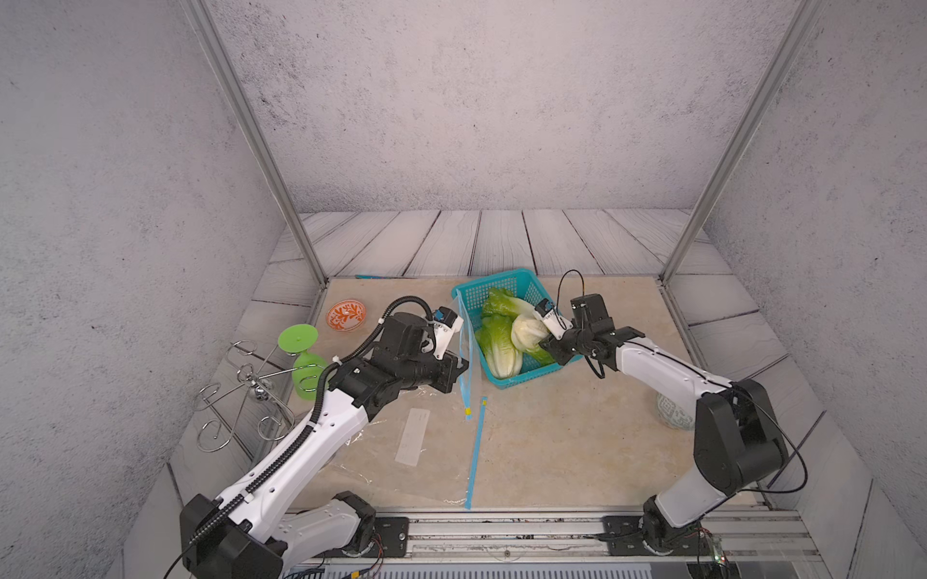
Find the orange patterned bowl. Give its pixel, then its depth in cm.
(344, 315), 110.0 cm
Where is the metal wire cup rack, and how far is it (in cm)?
(255, 378), 64.7 cm
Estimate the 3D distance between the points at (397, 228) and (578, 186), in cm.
55.2
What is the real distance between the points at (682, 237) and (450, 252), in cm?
73.1
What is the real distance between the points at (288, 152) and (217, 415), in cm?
65.4
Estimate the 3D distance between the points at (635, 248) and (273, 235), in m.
1.10
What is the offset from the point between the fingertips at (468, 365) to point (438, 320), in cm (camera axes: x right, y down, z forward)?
-5.2, -9.5, -8.3
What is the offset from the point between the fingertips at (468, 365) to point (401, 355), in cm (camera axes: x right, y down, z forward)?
-10.2, -4.4, -16.8
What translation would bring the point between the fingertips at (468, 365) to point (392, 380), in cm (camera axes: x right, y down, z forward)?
-11.0, -1.1, -19.8
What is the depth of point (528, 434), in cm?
89.4
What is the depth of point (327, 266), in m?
1.24
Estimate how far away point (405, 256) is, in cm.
121.7
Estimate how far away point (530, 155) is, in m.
0.96
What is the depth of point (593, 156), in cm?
95.8
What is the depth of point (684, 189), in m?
1.03
